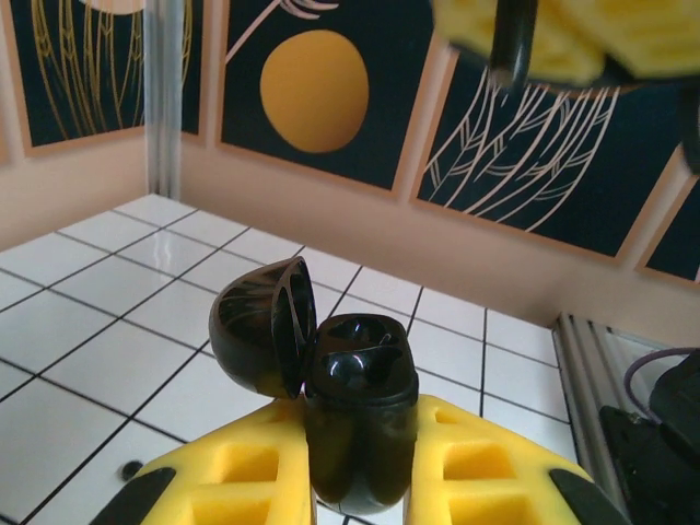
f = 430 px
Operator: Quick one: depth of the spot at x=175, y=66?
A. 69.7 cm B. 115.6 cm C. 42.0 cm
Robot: A
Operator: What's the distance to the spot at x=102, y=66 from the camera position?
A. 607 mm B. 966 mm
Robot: A
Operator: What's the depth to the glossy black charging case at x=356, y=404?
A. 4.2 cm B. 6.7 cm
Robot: B
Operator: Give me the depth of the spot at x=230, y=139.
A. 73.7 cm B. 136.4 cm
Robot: A
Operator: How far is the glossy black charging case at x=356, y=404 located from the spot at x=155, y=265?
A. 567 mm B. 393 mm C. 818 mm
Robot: A
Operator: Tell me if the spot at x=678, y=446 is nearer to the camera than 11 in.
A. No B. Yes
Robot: A
